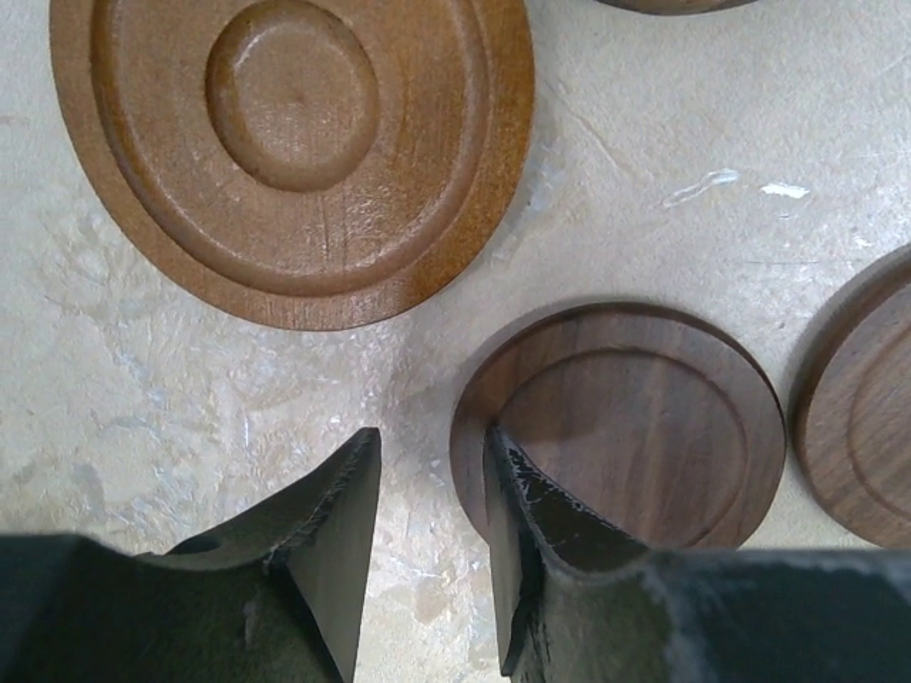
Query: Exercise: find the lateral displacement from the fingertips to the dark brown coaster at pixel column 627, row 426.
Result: 5.2cm to the right.
